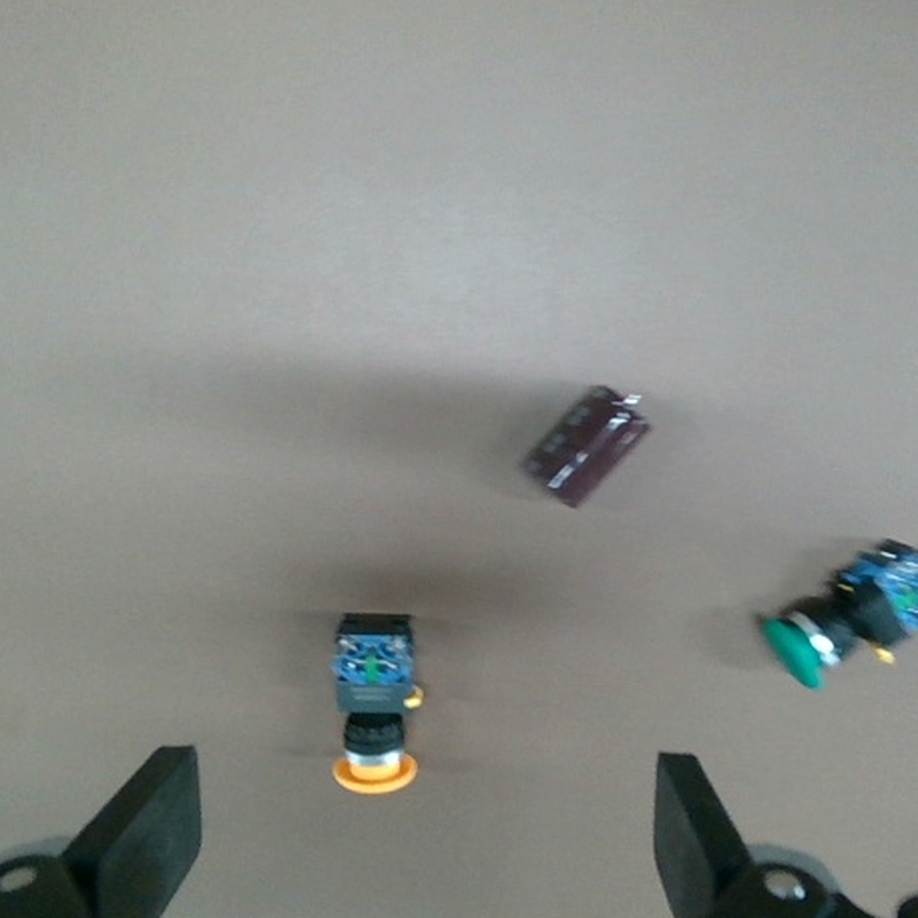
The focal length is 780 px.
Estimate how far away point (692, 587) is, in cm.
37.9
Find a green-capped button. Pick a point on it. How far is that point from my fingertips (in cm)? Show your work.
Where the fingertips would meet: at (434, 768), depth ≈ 16.4 cm
Green-capped button: at (842, 617), depth ≈ 36.1 cm
Forward = object depth − fingertip depth = 36.1 − 16.4 = 19.7 cm
Right of the fingertips ≈ 17.8 cm
Down from the fingertips ≈ 0.2 cm
Distance = √(forward² + right² + down²) = √(19.7² + 17.8² + 0.2²) = 26.6 cm
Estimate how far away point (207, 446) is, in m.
0.361
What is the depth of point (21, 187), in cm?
33.8
